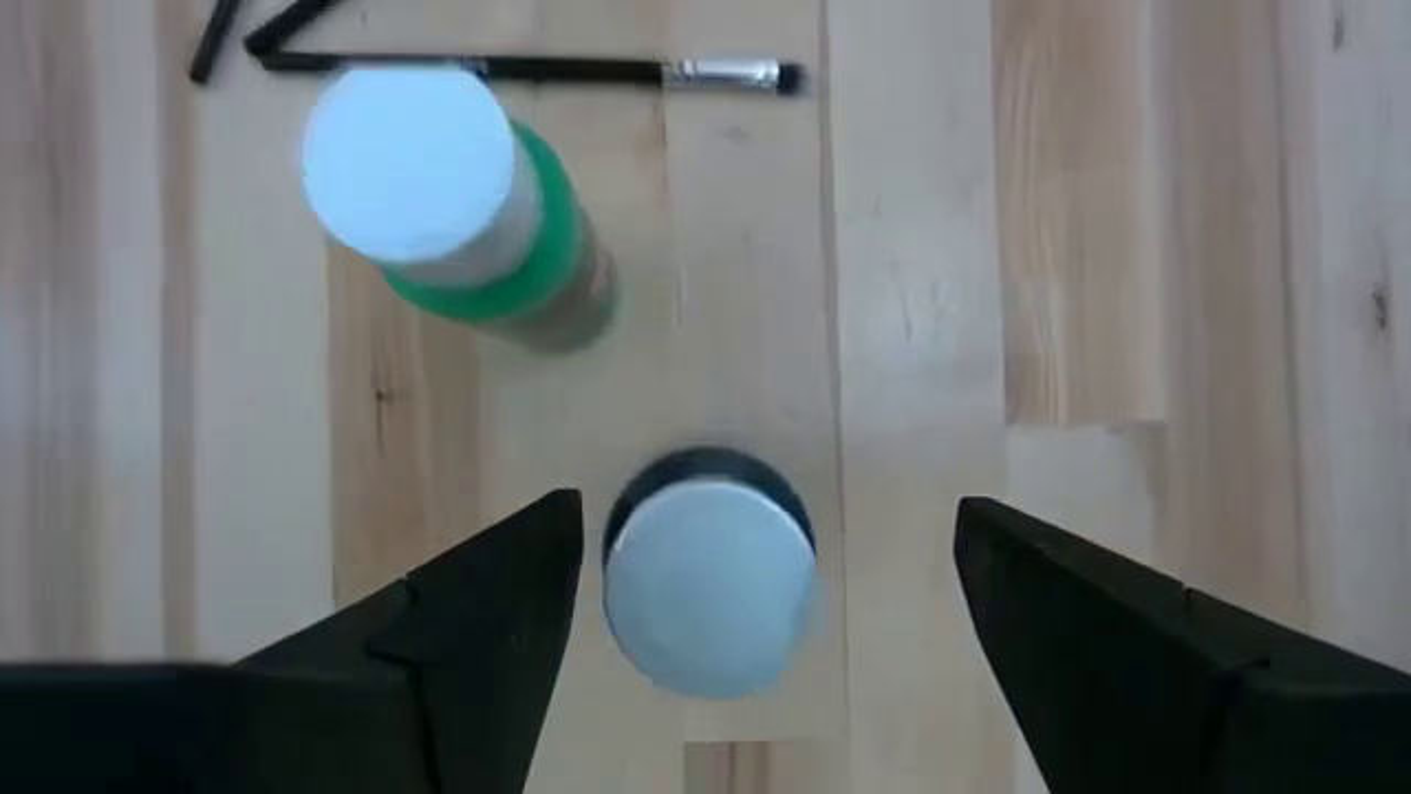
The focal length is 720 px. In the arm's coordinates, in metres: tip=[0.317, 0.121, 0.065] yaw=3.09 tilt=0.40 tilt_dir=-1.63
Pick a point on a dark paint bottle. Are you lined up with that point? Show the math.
Dark paint bottle: at (706, 567)
Spot straight below the gripper: (774, 521)
Error right in the picture: about -0.011 m
Error up in the picture: about -0.003 m
Picture right, in the arm's axes = (cos(yaw), sin(yaw)) = (cos(3.09), sin(3.09)) = (-0.999, 0.052)
Picture up, in the arm's axes = (-sin(yaw), cos(yaw)) = (-0.052, -0.999)
Move = error right * picture right + error up * picture up = -0.011 * (-0.999, 0.052) + (-0.003) * (-0.052, -0.999) = (0.011, 0.002) m
Target = tip + move = (0.317, 0.121) + (0.011, 0.002) = (0.328, 0.123) m
Length of the move = sqrt(0.011^2 + 0.002^2) = 0.011 m
Lined up (within 0.02 m)? 0.011 < 0.02, so yes
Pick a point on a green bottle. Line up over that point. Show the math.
Green bottle: at (448, 204)
Spot straight below the gripper: (774, 521)
Error right in the picture: about -0.043 m
Error up in the picture: about 0.042 m
Picture right, in the arm's axes = (cos(yaw), sin(yaw)) = (cos(3.09), sin(3.09)) = (-0.999, 0.052)
Picture up, in the arm's axes = (-sin(yaw), cos(yaw)) = (-0.052, -0.999)
Move = error right * picture right + error up * picture up = -0.043 * (-0.999, 0.052) + 0.042 * (-0.052, -0.999) = (0.041, -0.044) m
Target = tip + move = (0.317, 0.121) + (0.041, -0.044) = (0.358, 0.077) m
Length of the move = sqrt(0.041^2 + (-0.044)^2) = 0.060 m
Lined up before the move (within 0.02 m)? 0.060 >= 0.02, so no
